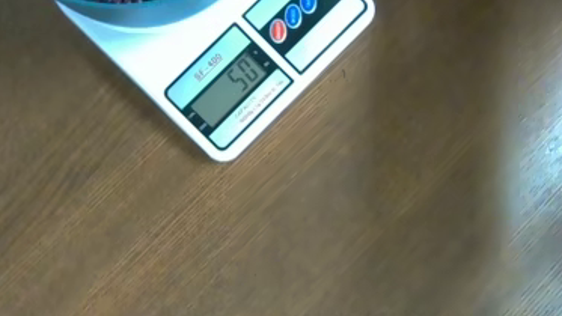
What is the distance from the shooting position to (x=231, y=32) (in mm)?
329

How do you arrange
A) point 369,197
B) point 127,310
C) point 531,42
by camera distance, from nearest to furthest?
point 127,310 < point 369,197 < point 531,42

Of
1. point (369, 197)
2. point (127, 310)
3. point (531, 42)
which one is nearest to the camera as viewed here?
point (127, 310)

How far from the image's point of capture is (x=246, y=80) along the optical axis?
32.7 centimetres

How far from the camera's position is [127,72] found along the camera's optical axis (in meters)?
0.32

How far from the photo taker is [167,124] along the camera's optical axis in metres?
0.34

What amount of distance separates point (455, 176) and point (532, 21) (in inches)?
4.98

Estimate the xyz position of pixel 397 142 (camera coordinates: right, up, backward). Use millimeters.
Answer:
(78, 10, -345)

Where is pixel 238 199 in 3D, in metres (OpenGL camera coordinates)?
(-0.029, -0.028, -0.330)

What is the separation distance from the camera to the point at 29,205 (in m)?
0.32

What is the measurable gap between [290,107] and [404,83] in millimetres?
82

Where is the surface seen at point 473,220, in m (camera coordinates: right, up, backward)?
(0.128, -0.043, -0.339)

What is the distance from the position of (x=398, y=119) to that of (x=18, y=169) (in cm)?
26.5

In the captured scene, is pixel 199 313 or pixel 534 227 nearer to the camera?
pixel 199 313

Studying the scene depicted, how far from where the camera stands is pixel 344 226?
33.1cm

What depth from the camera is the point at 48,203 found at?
31.9cm

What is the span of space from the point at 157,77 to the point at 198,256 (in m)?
0.12

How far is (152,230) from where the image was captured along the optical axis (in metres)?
0.32

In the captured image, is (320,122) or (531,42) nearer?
(320,122)

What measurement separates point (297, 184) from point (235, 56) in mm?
95

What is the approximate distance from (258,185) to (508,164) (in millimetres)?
171

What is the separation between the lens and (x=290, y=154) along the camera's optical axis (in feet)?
1.11

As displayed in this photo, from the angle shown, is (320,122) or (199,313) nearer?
(199,313)
